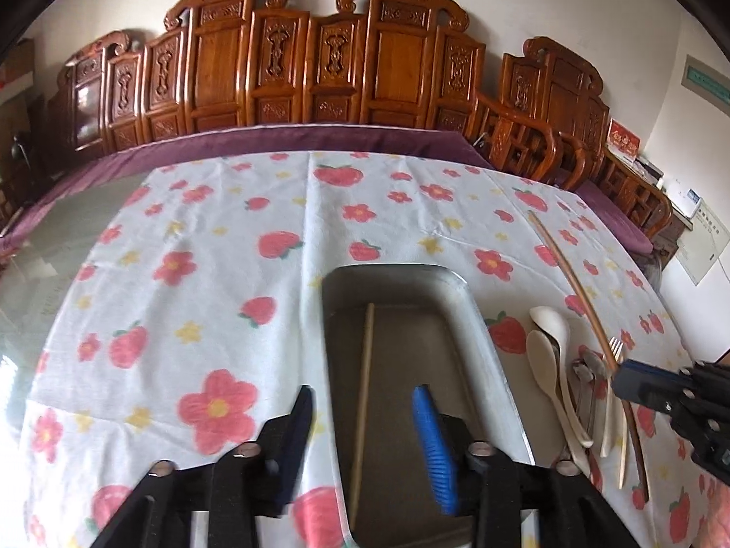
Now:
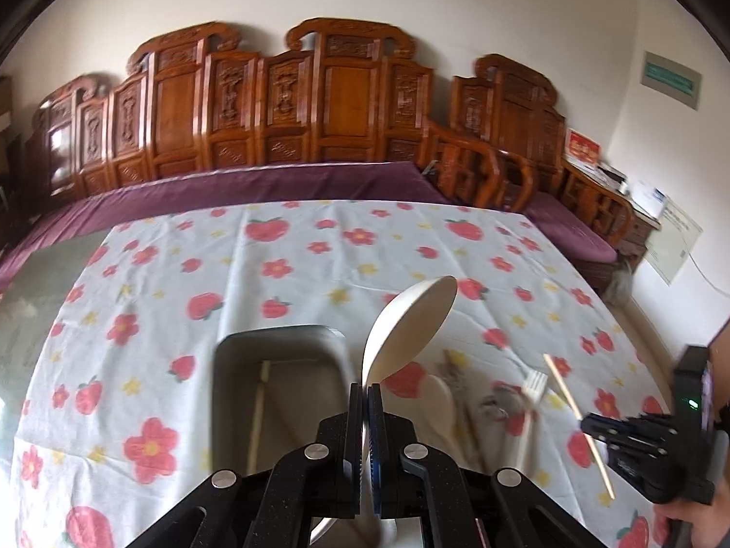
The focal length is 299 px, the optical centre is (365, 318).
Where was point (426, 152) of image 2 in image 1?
[474, 125]
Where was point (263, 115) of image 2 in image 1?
[310, 73]
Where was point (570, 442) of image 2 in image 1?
[639, 411]
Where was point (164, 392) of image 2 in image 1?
[235, 338]
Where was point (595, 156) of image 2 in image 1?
[635, 149]
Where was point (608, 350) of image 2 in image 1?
[660, 332]
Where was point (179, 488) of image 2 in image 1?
hidden
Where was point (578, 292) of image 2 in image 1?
[632, 274]
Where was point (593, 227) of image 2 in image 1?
[631, 218]
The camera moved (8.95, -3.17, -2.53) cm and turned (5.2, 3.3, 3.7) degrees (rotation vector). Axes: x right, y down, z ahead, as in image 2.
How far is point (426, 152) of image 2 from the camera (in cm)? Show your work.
Same point in image 1: (474, 125)
Lens distortion: too large to triangulate
Estimated depth: about 107.3 cm
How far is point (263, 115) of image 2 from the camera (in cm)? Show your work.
Same point in image 1: (310, 73)
Lens distortion: too large to triangulate
Estimated depth: about 91.1 cm
